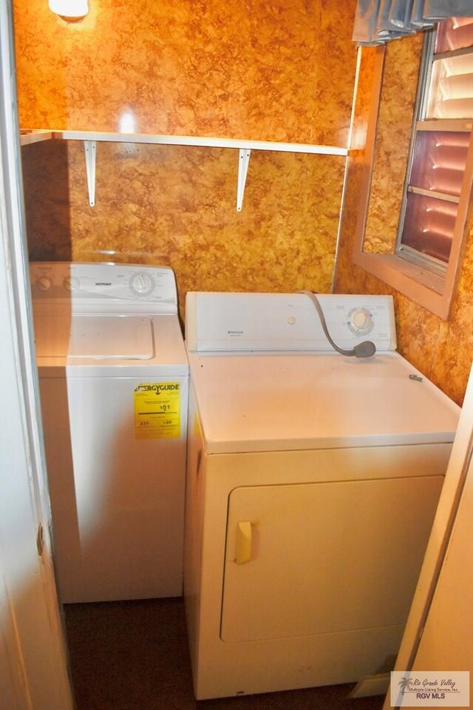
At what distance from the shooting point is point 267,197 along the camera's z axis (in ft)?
7.26

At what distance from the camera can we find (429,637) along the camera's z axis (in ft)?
3.51

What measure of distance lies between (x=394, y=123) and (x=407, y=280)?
640 mm

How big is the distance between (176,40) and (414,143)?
980 millimetres

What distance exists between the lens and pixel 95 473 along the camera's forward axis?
1.61m

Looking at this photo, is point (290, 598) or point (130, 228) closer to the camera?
point (290, 598)

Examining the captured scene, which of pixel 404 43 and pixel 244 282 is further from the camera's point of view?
pixel 244 282

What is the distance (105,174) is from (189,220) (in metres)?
0.38

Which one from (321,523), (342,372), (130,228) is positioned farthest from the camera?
(130,228)

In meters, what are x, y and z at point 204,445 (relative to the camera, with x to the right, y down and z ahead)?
(-0.08, 0.21, 1.23)

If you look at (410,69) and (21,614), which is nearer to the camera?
(21,614)

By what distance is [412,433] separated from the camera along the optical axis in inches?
51.3

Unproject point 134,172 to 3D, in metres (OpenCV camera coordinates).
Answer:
(-0.41, -0.73, 2.09)

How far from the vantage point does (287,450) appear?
1.24 m

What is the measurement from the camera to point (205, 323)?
1718mm

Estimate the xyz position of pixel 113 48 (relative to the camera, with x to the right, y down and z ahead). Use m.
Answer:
(-0.46, -1.14, 1.95)

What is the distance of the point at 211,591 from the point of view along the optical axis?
4.42 feet

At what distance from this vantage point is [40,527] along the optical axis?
936 mm

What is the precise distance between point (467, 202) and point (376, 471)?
2.55 feet

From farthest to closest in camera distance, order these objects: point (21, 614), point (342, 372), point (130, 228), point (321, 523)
point (130, 228) → point (342, 372) → point (321, 523) → point (21, 614)

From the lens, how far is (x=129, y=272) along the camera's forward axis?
204 centimetres

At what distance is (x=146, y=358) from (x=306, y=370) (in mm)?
497

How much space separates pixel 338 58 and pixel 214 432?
1.68m
